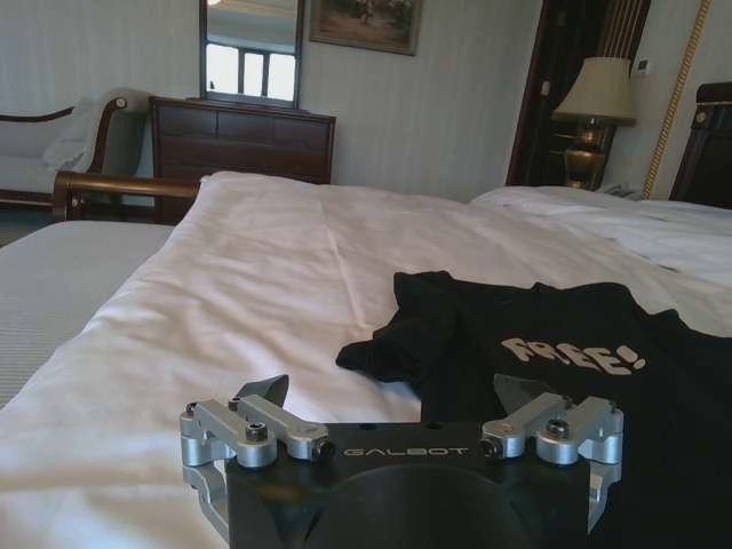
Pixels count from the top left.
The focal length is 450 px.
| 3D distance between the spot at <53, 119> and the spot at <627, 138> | 3.6 meters |
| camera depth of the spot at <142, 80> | 3.1 meters |
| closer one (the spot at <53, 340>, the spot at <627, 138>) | the spot at <53, 340> |
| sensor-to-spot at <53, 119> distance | 3.0 meters |
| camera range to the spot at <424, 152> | 3.7 meters |
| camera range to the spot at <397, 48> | 3.4 meters |
